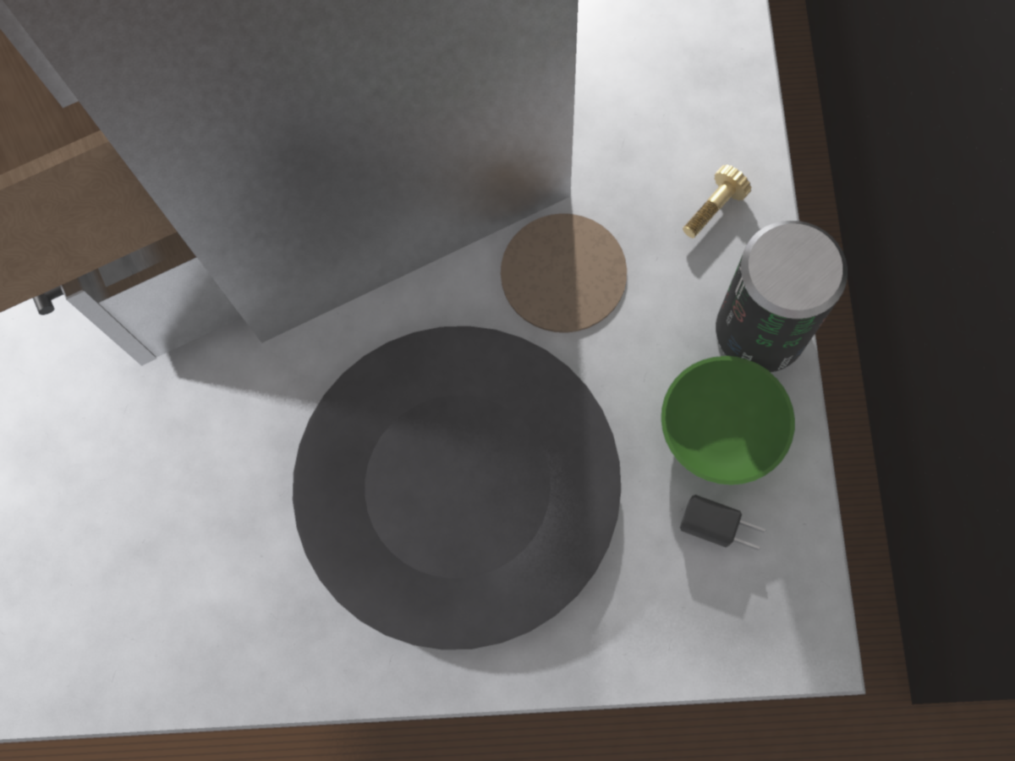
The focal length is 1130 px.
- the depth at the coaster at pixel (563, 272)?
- 83.5 cm.
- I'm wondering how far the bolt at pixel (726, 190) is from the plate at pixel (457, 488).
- 29.3 cm.
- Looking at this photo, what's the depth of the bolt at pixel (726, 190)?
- 83.2 cm.
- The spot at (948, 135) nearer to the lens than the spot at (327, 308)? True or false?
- False.
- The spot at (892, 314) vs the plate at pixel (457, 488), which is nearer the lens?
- The plate at pixel (457, 488).
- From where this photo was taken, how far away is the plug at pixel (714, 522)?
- 75.8 cm.
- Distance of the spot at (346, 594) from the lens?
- 76.1 cm.
